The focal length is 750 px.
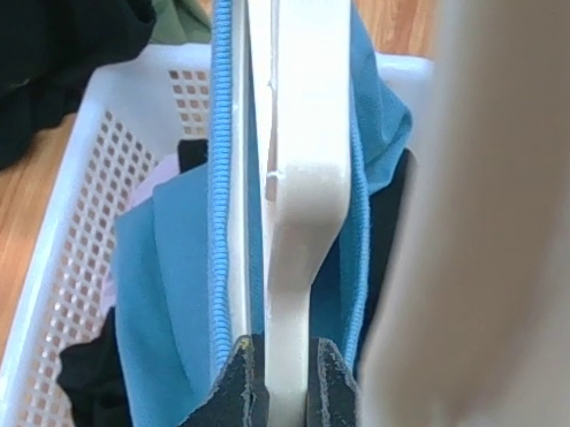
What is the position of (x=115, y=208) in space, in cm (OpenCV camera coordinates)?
(-12.5, -0.3, 55.8)

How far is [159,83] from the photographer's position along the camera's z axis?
0.565 metres

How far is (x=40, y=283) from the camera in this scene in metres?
0.478

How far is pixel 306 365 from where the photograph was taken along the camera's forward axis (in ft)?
0.386

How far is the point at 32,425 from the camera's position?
46.2 centimetres

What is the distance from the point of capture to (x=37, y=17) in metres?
0.515

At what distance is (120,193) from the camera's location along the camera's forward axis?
56.4 centimetres

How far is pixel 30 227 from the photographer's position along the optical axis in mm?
624

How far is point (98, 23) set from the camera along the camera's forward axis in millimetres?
498

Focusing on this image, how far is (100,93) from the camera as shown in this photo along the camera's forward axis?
1.789 ft
